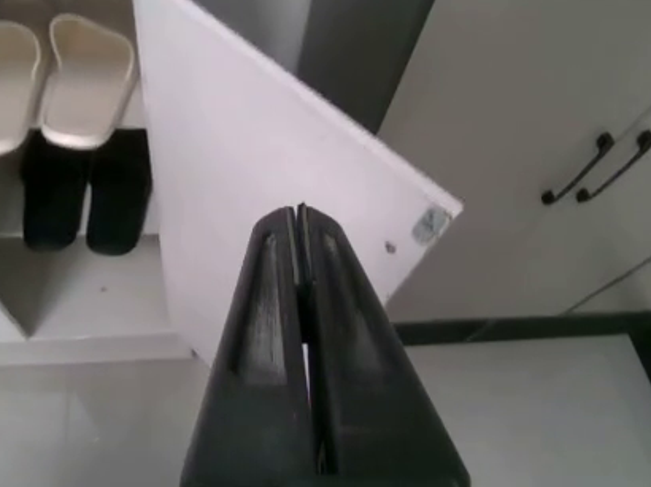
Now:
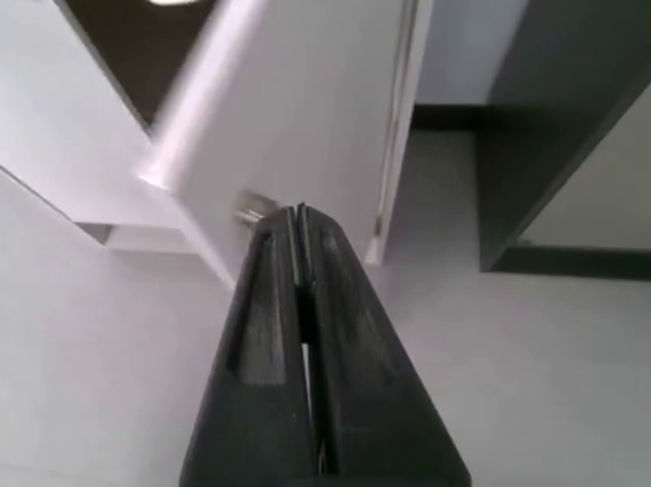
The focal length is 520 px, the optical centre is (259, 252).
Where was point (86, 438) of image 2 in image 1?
out of view
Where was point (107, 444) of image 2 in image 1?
out of view
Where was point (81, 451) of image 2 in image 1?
out of view
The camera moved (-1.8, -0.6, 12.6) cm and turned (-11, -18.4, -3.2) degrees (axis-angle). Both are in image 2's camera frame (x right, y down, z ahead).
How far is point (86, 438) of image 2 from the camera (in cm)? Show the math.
Match in image 1: out of view, so can't triangulate
Estimated depth: about 97.1 cm
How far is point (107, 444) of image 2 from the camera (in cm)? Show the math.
Match in image 1: out of view, so can't triangulate
Estimated depth: about 96.2 cm
